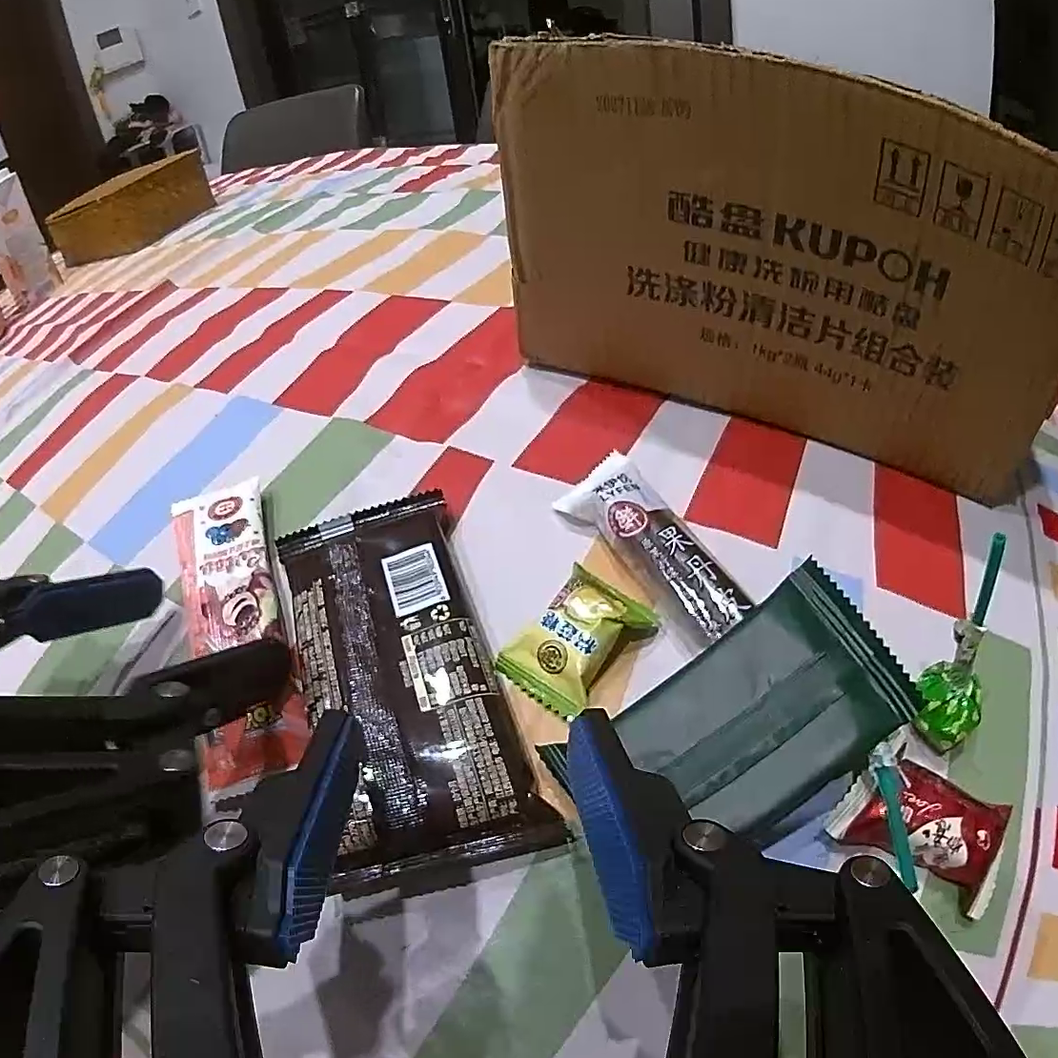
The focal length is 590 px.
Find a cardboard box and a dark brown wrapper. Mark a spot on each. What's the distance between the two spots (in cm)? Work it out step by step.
Cardboard box: at (789, 282), depth ≈ 16.6 cm
Dark brown wrapper: at (417, 673), depth ≈ 15.9 cm
Offset across the image ≈ 18.1 cm
Depth offset = 16.6 - 15.9 = 0.7 cm
Total distance = √(offset across the image² + depth offset²) = √(18.1² + 0.7²) = 18.1 cm
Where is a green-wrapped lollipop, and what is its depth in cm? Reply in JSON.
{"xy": [951, 682], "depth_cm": 12.0}
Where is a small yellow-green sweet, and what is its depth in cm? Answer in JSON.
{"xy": [575, 640], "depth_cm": 16.0}
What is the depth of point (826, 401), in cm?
19.4
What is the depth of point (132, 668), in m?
0.191
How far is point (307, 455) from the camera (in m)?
0.248
